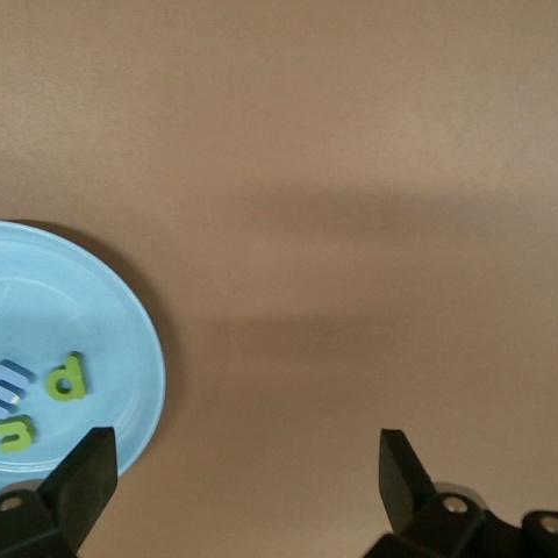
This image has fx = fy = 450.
How far is the bright blue plate at (27,350) from the fingertips, broken down into sideways, up-down and forward-back in centimeters?
Left 15.6 centimetres; up 0.6 centimetres; forward 13.6 centimetres.
